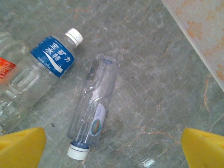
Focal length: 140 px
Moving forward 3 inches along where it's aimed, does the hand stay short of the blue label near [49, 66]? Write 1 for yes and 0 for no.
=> 1
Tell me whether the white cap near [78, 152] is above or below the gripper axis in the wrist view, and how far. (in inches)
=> 4.8 inches down
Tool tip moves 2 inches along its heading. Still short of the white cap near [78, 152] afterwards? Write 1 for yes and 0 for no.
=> 1
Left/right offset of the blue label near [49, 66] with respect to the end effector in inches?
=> 4.2 inches left
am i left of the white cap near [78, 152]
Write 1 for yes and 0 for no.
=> 0
